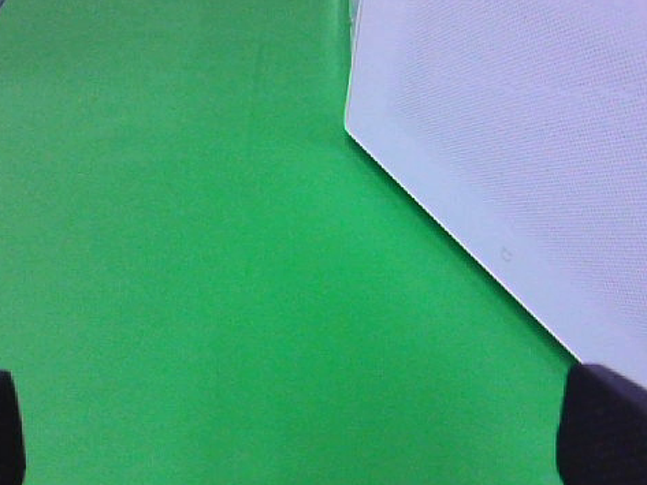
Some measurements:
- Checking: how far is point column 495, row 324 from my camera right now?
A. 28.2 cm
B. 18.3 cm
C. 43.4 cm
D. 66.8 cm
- C
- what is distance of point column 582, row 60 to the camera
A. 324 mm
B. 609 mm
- A
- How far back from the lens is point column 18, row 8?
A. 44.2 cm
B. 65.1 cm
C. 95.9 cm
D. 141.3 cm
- B
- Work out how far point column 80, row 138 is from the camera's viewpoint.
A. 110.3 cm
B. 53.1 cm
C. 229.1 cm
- B
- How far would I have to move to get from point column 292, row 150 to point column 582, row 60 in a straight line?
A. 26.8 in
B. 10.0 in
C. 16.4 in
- B
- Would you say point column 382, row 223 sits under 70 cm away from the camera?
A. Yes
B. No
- A
